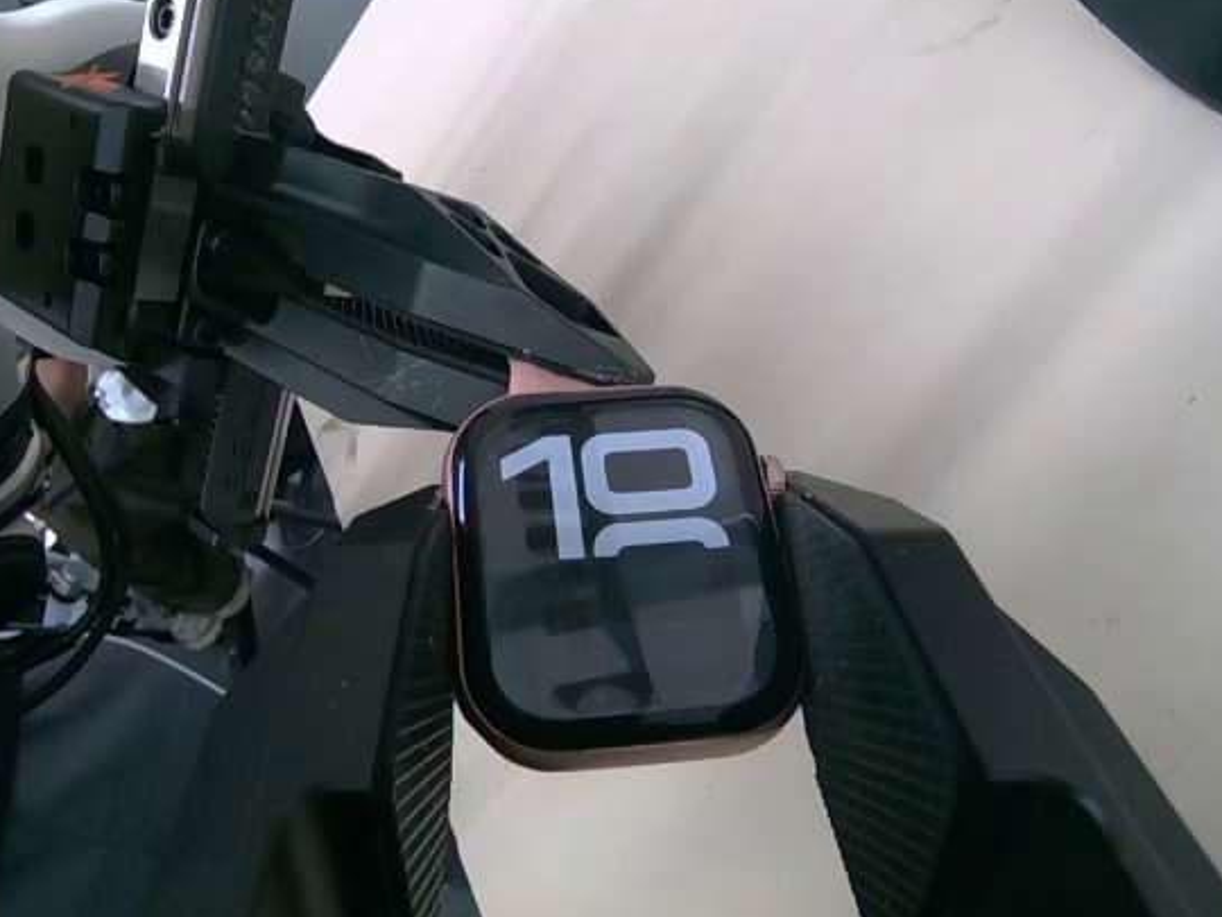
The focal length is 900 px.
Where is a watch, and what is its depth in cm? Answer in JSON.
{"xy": [623, 578], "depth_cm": 8.9}
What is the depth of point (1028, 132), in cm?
17.9
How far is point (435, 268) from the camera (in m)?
0.116
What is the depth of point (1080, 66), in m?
0.176
